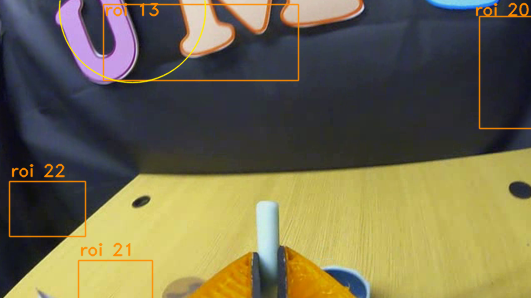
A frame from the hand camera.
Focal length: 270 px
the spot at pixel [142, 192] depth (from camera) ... 0.71 m
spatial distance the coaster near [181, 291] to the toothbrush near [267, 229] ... 0.33 m
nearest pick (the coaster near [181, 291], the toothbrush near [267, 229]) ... The toothbrush
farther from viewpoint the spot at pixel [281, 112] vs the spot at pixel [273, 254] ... The spot at pixel [281, 112]
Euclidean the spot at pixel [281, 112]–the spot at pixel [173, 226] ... 0.36 m
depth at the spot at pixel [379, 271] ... 0.31 m
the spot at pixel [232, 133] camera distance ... 0.60 m
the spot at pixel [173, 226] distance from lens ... 0.54 m
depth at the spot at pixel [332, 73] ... 0.47 m
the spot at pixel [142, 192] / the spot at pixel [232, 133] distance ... 0.35 m
